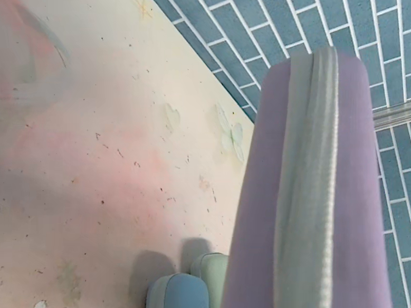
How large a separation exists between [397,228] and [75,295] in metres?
0.634

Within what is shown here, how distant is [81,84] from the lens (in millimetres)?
383

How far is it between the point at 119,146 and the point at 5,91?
4.45 inches

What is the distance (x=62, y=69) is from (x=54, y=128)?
58 millimetres

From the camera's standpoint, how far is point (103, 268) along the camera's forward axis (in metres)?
0.348

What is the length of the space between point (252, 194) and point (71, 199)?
0.278 m

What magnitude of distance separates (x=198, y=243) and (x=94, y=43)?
0.251 metres

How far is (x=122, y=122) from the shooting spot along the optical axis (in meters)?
0.419

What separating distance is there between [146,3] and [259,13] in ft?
0.560

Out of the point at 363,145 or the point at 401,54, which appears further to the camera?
the point at 401,54

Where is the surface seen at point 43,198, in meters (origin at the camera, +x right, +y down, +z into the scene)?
(-0.123, 0.035, 0.318)

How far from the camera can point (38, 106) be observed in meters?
0.338

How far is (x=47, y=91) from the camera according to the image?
34.8cm

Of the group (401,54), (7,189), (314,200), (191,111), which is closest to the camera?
(314,200)

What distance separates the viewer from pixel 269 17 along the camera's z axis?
57.8 cm

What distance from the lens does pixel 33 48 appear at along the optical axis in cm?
34.9

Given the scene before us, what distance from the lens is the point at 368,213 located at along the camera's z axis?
0.261 feet

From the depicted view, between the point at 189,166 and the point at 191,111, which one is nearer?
the point at 189,166

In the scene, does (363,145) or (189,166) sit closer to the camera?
(363,145)

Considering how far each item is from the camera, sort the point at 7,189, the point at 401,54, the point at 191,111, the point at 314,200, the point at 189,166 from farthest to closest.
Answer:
the point at 401,54, the point at 191,111, the point at 189,166, the point at 7,189, the point at 314,200

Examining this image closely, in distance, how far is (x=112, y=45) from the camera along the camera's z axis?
43.9cm

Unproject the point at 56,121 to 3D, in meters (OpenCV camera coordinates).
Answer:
(-0.121, -0.024, 0.349)

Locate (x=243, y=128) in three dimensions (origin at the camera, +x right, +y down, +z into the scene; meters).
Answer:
(0.083, -0.046, 0.726)
